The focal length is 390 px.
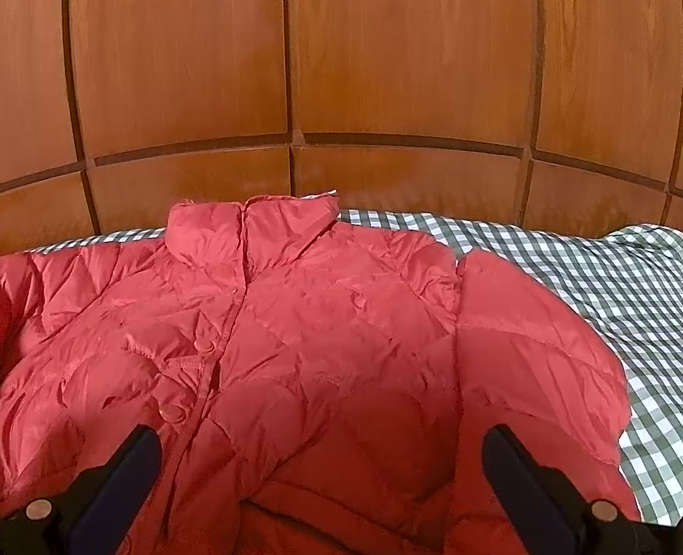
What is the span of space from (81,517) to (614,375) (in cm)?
31.3

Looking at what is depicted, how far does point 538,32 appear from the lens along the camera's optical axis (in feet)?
1.577

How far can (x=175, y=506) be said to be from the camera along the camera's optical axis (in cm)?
16.1

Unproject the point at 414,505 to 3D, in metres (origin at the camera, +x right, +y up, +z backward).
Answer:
(0.041, -0.121, -0.181)

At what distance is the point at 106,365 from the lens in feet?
0.770

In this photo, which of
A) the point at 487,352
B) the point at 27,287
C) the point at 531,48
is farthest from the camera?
the point at 531,48

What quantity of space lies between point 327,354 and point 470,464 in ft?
0.485

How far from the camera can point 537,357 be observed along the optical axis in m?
0.229

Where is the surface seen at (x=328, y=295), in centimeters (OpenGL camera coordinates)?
(-1.2, -1.7, -37.3)

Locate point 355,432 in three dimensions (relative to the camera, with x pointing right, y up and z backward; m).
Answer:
(0.010, -0.096, -0.229)

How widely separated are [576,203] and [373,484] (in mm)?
655

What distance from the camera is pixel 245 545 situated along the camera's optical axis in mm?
156

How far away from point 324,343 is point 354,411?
7.3cm

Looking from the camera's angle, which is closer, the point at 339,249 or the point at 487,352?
the point at 487,352

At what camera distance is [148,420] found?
198 mm

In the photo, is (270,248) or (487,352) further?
(270,248)

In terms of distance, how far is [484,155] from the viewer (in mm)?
591

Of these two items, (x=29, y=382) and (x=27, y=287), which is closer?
(x=29, y=382)

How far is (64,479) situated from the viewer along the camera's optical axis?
0.181m

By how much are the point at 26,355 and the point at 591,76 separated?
89.4 cm

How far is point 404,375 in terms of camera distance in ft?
0.891

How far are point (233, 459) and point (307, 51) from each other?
54.6 centimetres

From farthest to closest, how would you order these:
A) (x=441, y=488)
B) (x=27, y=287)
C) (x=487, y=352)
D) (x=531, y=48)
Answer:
1. (x=531, y=48)
2. (x=27, y=287)
3. (x=487, y=352)
4. (x=441, y=488)
